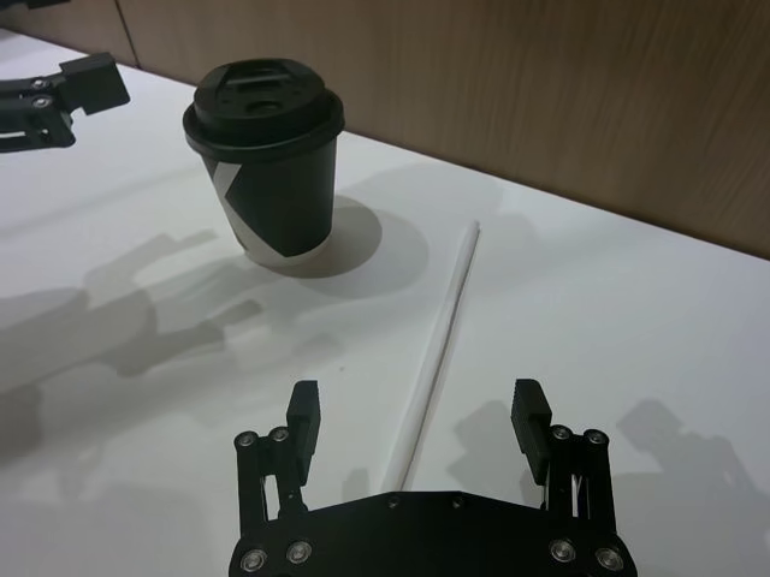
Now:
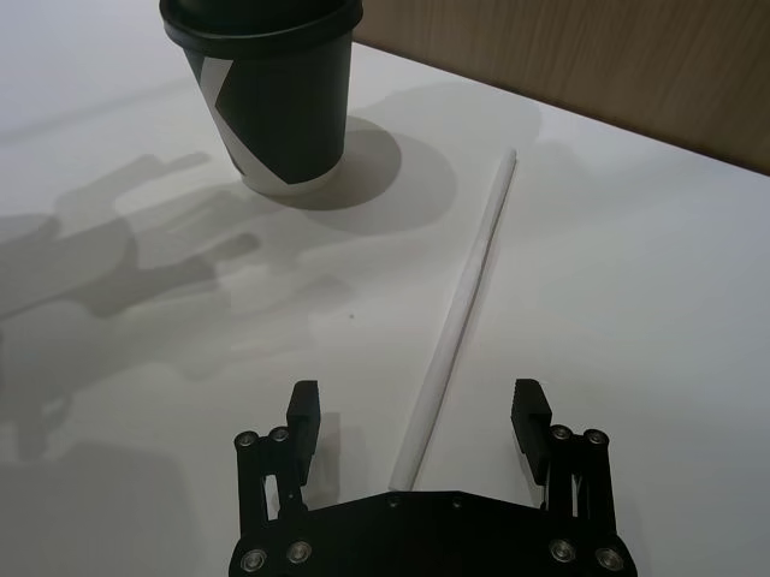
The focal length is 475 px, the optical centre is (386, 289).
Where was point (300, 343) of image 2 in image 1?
hidden
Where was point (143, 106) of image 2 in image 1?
[158, 191]
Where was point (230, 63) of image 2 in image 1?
[239, 166]
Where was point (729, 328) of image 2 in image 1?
[662, 367]
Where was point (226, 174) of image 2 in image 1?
[231, 249]
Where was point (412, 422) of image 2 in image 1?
[393, 456]
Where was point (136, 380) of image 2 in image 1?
[157, 429]
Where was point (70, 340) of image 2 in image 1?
[99, 396]
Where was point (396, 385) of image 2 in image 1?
[379, 425]
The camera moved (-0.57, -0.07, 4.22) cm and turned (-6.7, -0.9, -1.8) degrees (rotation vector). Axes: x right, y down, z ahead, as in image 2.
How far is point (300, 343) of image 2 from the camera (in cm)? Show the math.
In image 1: hidden, so can't triangulate
Depth ≈ 21.3 cm
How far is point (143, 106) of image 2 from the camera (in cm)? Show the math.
In image 1: (158, 191)
Lens distortion: small
With the camera's turn undone = (158, 191) rotated by (6.7, 0.9, 1.8) degrees = (164, 125)
Disparity in x = 164 - 143 = 21 px
Pixels from centre = 164 - 386 = -222 px
Depth = (focal length * move right - pixels from centre * move ahead) / disparity = (475 * (-0.57) - (-222) * 4.22) / 21 = (-270.75 - (-936.84)) / 21 = 666.09 / 21 = 31.7 cm
